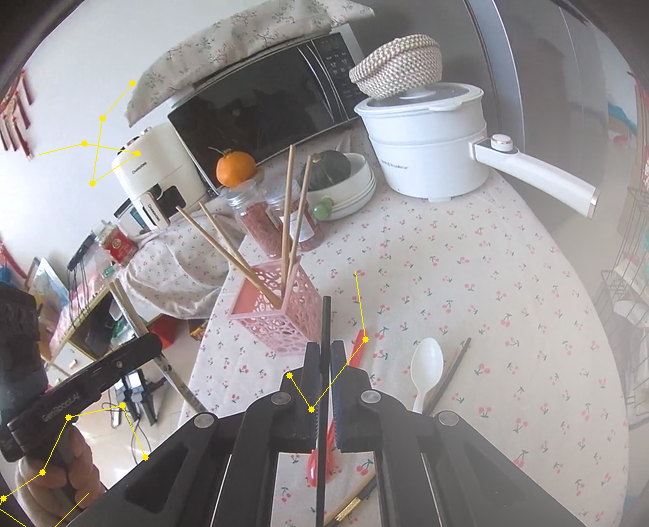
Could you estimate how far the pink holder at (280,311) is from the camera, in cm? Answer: 23 cm
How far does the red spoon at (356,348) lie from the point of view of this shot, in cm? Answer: 28 cm
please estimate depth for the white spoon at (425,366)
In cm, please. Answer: 23 cm
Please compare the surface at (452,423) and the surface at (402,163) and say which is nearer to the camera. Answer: the surface at (452,423)
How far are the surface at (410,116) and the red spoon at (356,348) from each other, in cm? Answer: 32 cm
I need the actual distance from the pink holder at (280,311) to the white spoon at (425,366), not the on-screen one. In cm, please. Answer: 15 cm
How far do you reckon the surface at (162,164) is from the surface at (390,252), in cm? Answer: 61 cm
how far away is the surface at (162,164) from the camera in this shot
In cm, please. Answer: 50 cm
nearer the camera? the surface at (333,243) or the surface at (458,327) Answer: the surface at (458,327)
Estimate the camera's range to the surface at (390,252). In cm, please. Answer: 36 cm
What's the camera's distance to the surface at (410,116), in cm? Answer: 28 cm
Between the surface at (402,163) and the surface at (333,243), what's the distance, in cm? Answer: 18 cm
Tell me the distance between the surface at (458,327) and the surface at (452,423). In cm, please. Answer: 22 cm
